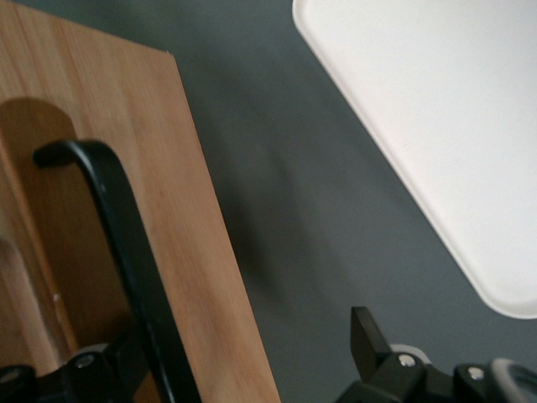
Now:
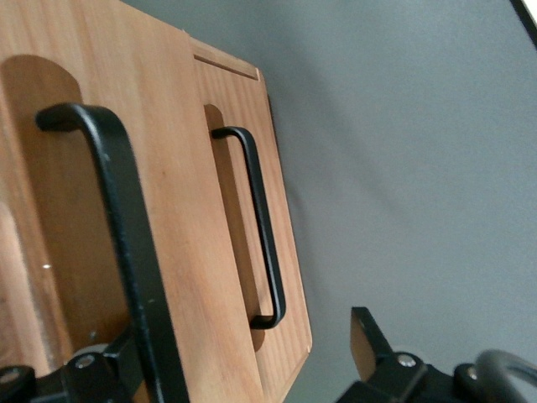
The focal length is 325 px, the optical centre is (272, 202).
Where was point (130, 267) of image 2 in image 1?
on the gripper
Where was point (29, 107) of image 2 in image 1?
moved
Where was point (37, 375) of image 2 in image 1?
on the gripper
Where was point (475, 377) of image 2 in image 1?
on the gripper
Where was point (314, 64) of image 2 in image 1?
hidden
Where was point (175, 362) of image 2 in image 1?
on the gripper
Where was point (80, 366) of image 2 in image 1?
on the gripper
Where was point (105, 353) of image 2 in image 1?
on the gripper
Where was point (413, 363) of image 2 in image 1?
on the gripper
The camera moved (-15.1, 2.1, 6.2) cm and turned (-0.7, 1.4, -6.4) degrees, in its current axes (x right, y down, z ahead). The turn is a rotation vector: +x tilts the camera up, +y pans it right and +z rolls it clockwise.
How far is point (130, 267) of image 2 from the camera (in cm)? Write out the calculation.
Match in image 1: it moves with the camera, so can't triangulate
Estimated depth ≈ 10.5 cm
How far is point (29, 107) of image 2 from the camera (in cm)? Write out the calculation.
Match in image 1: it moved, so can't triangulate
Estimated depth ≈ 12.0 cm
